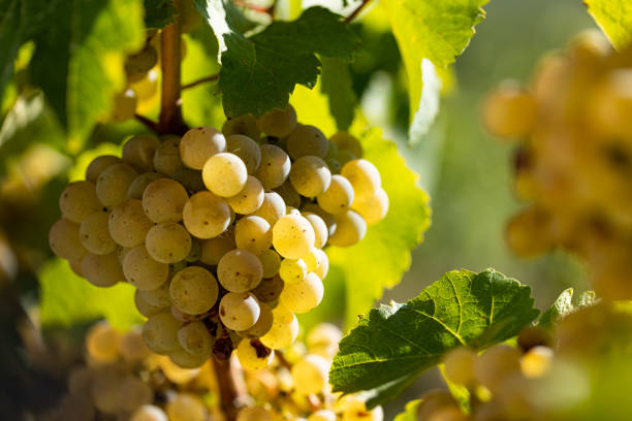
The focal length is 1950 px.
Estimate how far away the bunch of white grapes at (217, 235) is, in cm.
62.4
